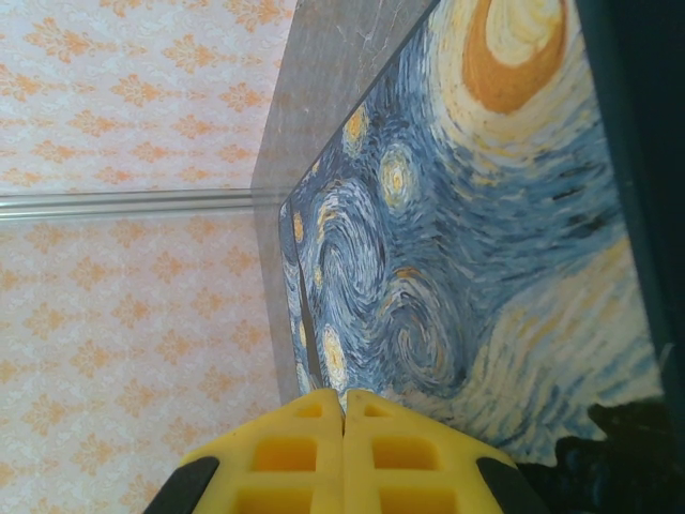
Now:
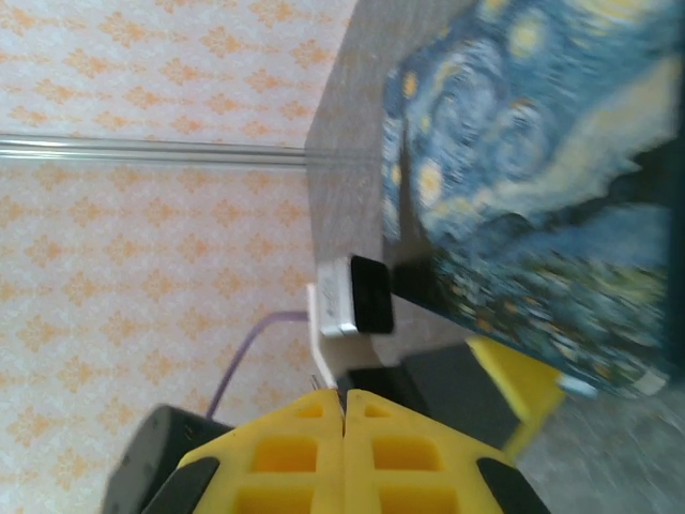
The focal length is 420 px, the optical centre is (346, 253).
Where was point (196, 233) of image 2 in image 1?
[134, 294]
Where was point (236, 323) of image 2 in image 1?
[185, 392]
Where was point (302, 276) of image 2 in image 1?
[257, 330]
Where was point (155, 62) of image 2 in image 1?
[61, 115]
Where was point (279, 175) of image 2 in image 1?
[226, 219]
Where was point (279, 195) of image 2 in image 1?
[227, 241]
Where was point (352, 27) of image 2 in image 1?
[284, 70]
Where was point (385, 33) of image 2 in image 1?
[317, 86]
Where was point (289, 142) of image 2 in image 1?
[234, 184]
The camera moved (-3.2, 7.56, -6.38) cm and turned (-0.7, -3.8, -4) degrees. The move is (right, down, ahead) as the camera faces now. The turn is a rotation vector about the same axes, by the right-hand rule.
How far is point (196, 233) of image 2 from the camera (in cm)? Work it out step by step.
Match in image 1: (134, 294)
Lens distortion: small
Corrected for the turn = (134, 294) rotated by (0.7, 3.8, 4) degrees = (166, 274)
Parallax in y = 274 - 233 = 41 px
Pixels from centre = 274 - 253 = 21 px
Depth = (focal length · move down - pixels from centre · move ahead) / parallax = (420 · 7.56 - 21 · (-6.38)) / 41 = (3175.2 - (-133.98)) / 41 = 3309.18 / 41 = 80.7 cm
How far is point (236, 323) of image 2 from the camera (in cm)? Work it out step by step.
Match in image 1: (185, 392)
Lens distortion: small
Corrected for the turn = (185, 392) rotated by (0.7, 3.8, 4) degrees = (208, 373)
Parallax in y = 373 - 323 = 50 px
Pixels from centre = 373 - 253 = 120 px
Depth = (focal length · move down - pixels from centre · move ahead) / parallax = (420 · 7.56 - 120 · (-6.38)) / 50 = (3175.2 - (-765.6)) / 50 = 3940.8 / 50 = 78.8 cm
